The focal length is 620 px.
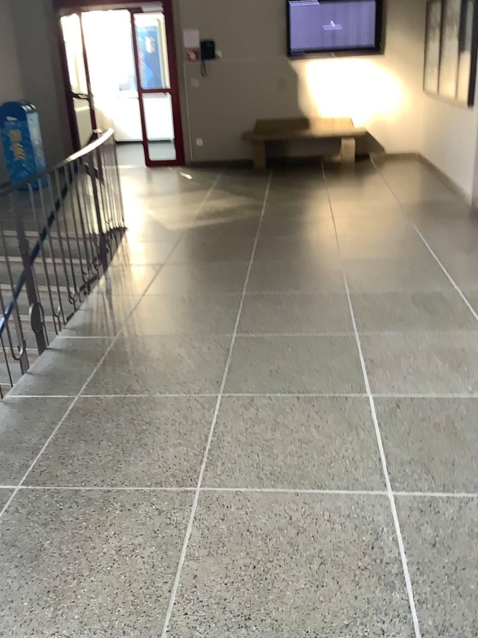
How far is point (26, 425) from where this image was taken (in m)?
2.78

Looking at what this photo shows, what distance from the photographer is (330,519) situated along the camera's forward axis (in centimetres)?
213

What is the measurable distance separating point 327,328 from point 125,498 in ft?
5.48

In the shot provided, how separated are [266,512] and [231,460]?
1.11 feet

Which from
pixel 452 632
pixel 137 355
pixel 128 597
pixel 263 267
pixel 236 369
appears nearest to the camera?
pixel 452 632

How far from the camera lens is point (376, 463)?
239 cm

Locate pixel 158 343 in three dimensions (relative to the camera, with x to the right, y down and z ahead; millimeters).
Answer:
(-453, 137, 3494)

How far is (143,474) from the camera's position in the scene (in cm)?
241

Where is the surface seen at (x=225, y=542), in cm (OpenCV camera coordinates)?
(-4, 72, 205)

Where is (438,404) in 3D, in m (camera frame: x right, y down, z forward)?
(0.87, 0.37, 2.73)

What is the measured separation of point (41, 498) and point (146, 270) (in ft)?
8.38

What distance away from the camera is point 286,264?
464cm

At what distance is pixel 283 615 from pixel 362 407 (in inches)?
45.7

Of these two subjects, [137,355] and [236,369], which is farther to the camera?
[137,355]

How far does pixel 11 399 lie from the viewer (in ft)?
9.78

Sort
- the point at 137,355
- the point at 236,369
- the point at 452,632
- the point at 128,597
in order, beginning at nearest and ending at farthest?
the point at 452,632 < the point at 128,597 < the point at 236,369 < the point at 137,355

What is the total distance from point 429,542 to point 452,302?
207 cm

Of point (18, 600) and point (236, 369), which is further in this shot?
point (236, 369)

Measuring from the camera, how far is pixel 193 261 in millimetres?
4802

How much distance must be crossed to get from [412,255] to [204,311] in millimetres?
1747

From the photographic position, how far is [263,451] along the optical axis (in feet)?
8.22

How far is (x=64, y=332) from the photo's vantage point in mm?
3661

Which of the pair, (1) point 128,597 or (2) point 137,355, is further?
(2) point 137,355
